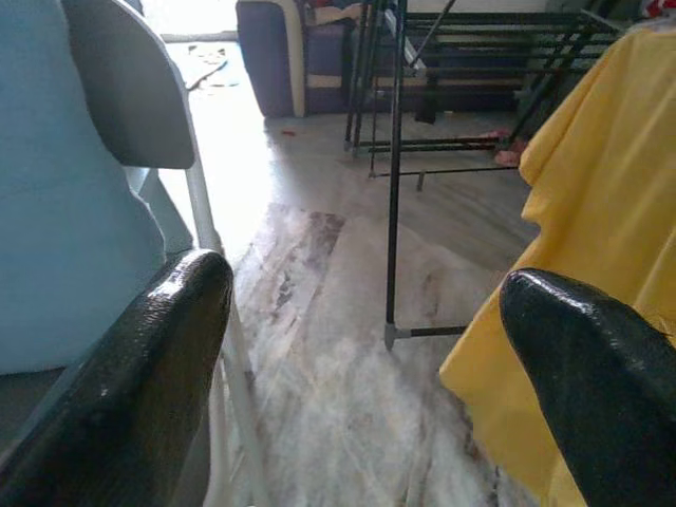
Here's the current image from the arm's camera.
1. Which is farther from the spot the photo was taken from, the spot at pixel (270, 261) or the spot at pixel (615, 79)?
the spot at pixel (270, 261)
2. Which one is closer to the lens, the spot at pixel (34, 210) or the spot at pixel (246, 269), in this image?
the spot at pixel (34, 210)
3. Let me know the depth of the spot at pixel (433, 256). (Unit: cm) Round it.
about 108 cm
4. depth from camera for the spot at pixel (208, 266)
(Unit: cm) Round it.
about 9 cm
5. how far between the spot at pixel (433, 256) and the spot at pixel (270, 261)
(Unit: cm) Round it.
about 41 cm
